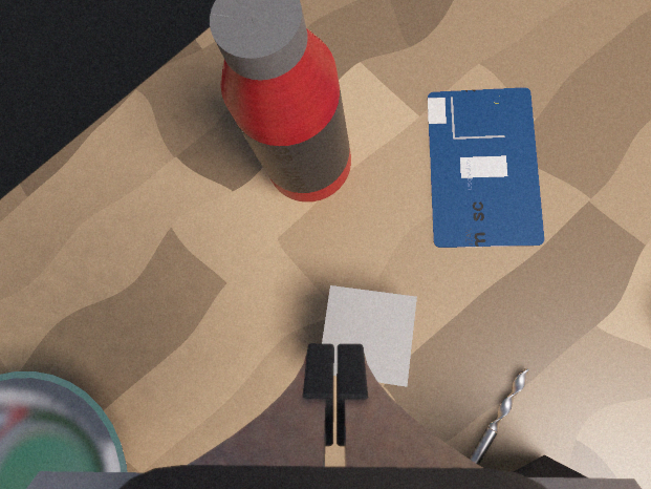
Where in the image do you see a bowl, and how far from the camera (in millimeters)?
(48, 430), 270 millimeters

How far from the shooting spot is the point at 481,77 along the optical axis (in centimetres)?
29.2

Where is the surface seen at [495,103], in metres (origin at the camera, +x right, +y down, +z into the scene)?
(0.090, -0.075, 0.286)

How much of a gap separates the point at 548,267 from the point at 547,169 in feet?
0.166

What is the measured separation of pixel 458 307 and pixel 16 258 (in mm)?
237

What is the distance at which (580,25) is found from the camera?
29.2 cm

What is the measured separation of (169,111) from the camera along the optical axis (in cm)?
30.8

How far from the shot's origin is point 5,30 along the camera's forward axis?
4.632 ft

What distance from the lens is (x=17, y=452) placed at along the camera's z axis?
0.269 metres

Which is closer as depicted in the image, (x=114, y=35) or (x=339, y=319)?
(x=339, y=319)

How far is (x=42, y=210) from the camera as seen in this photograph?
302 mm

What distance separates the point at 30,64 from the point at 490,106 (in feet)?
4.682

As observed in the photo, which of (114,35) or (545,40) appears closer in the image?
(545,40)

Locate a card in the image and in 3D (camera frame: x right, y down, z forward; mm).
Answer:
(484, 169), at (82, -39, 279)

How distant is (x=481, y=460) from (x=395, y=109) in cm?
18.0

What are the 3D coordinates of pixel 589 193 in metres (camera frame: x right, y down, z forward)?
(0.132, -0.025, 0.271)

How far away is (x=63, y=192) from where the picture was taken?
303 mm

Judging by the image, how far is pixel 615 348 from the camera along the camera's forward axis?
25.3 cm

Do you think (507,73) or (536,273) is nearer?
(536,273)

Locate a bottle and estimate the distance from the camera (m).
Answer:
[282, 91], 0.189 m

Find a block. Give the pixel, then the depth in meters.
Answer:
(373, 328), 0.230 meters
